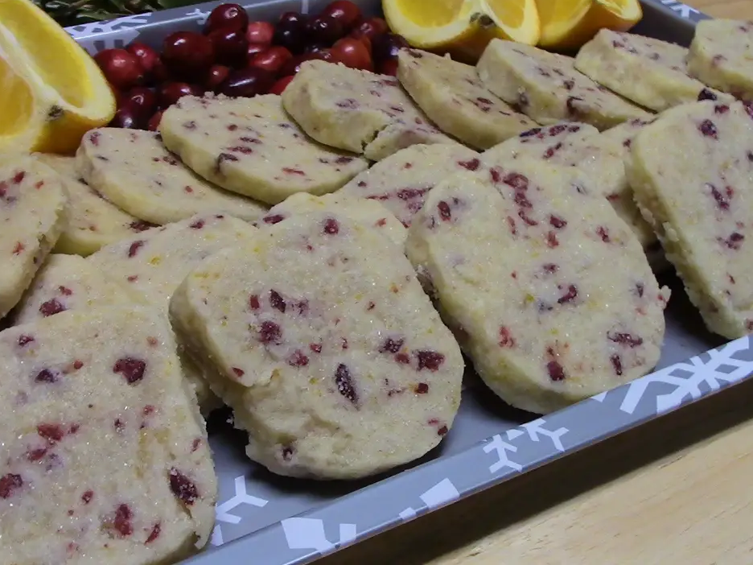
Q1. Tell me the distance from the camera to the shortbread cookie located at (322, 348). [mm] Leave out the unit.
A1. 231

Q2. Measure the straight-line distance from the shortbread cookie located at (322, 348) to the spot at pixel (747, 72). [mm] Leave out the unit.
A2. 190

Q3. Which is farther out, the spot at pixel (747, 72) or the spot at pixel (43, 286)?
A3. spot at pixel (747, 72)

Q4. Find the distance between the spot at pixel (223, 271) and the camera. [mm] Leave out the unit.
A4. 229

Q5. I want to know how far the spot at pixel (367, 374) is from the camera. [mm] Leave out the unit.
A5. 232

